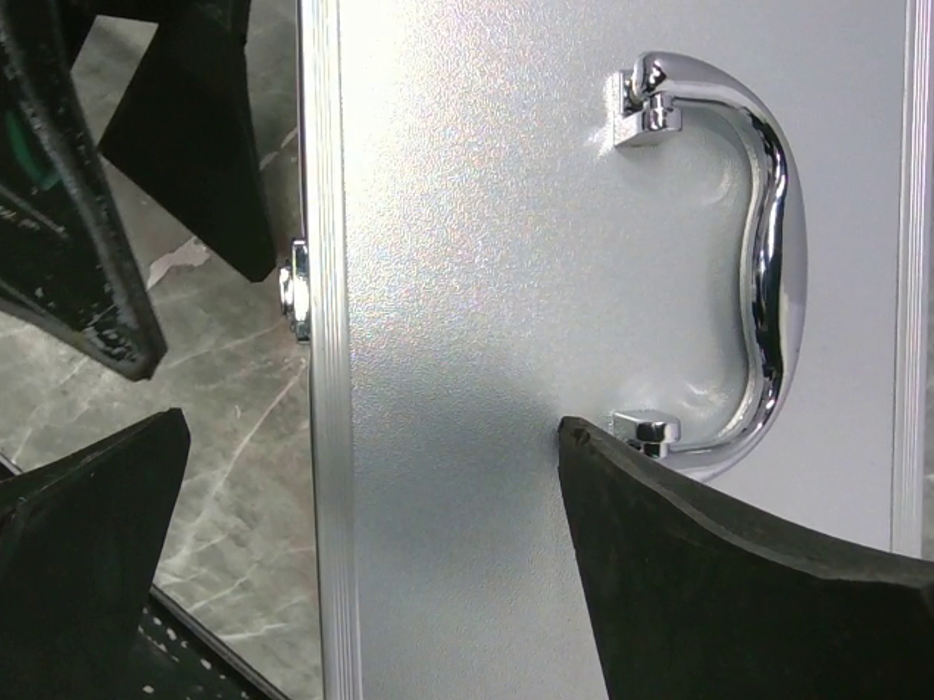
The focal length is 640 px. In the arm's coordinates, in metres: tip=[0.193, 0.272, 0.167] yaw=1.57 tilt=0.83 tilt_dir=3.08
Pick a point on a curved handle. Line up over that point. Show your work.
Curved handle: at (671, 84)
Going straight down, the gripper lands at: (366, 430)
Error right in the image ≈ 0.069 m
Error up in the image ≈ 0.079 m
Image right, in the arm's axes = (cos(yaw), sin(yaw)) = (cos(1.57), sin(1.57)) = (0.001, 1.000)
Image up, in the arm's axes = (-sin(yaw), cos(yaw)) = (-1.000, 0.001)
Move = error right × image right + error up × image up = 0.069 × (0.001, 1.000) + 0.079 × (-1.000, 0.001) = (-0.079, 0.069) m
Goal = tip + move = (0.193, 0.272) + (-0.079, 0.069) = (0.114, 0.341) m
Distance to move = √((-0.079)² + 0.069²) = 0.105 m
Already lined up (within 0.02 m)? 0.105 ≥ 0.02, so no
